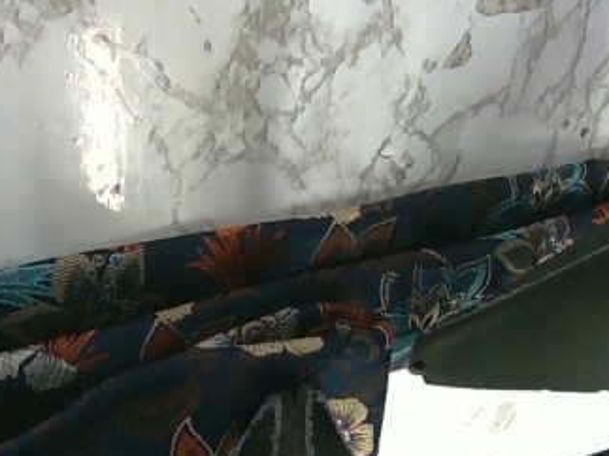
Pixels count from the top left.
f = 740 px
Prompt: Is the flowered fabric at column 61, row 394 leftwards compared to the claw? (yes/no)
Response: Yes.

